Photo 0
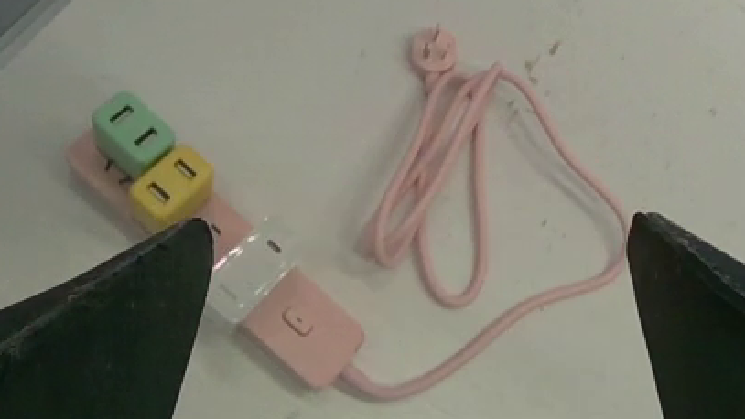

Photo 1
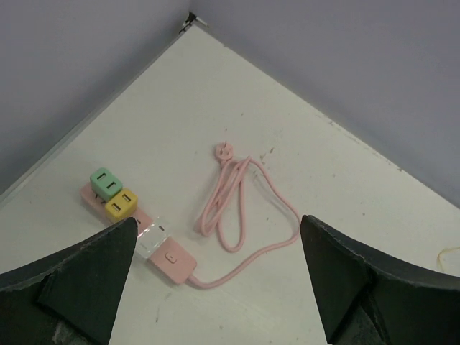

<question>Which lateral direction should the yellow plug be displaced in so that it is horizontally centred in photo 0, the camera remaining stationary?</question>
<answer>right</answer>
